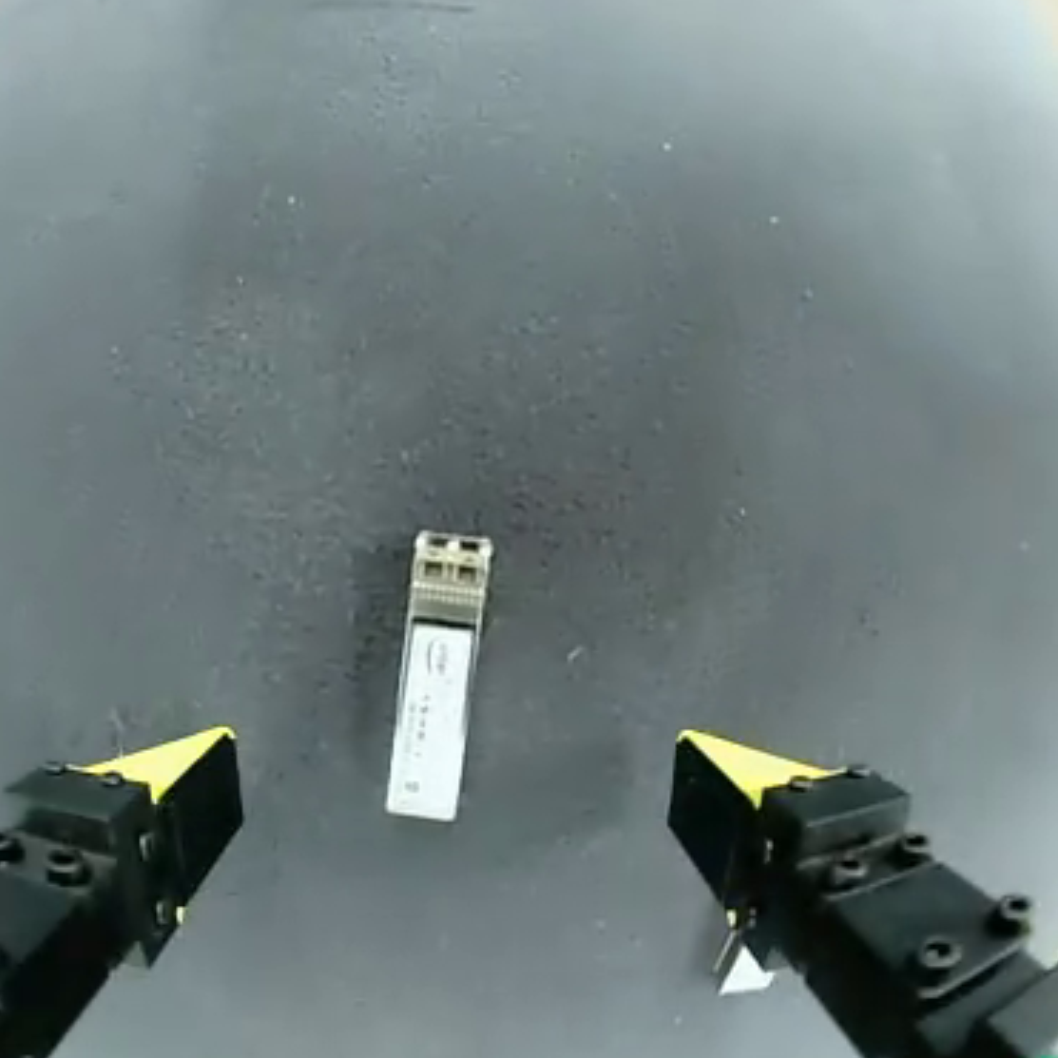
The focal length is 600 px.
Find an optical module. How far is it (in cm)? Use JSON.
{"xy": [432, 682], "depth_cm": 10.8}
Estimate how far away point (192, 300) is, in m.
0.12
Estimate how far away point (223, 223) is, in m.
0.12
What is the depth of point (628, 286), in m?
0.12
